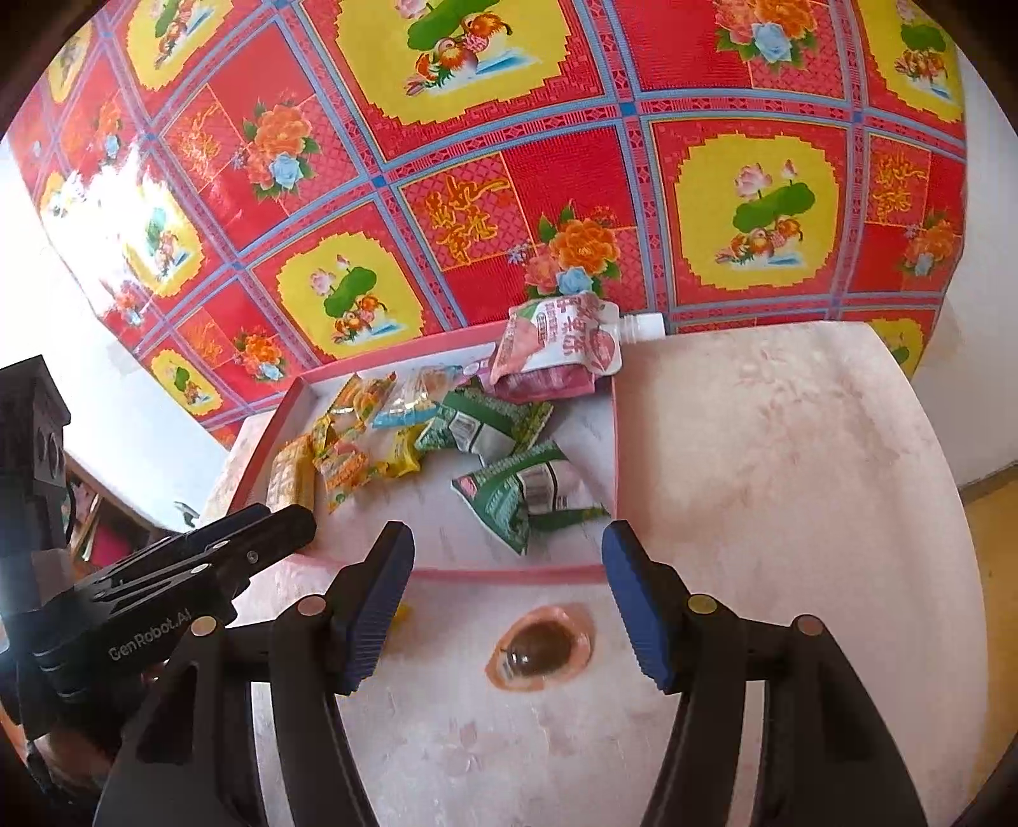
Checking: how far is the packet at (535,489) from my camera right now (inches)? Answer in a sentence. Seen from the camera, the packet at (535,489) lies at a depth of 6.8 inches.
Any idea how wide the packet at (535,489) is (inches)? Answer in a sentence. In reality, the packet at (535,489) is 2.0 inches wide.
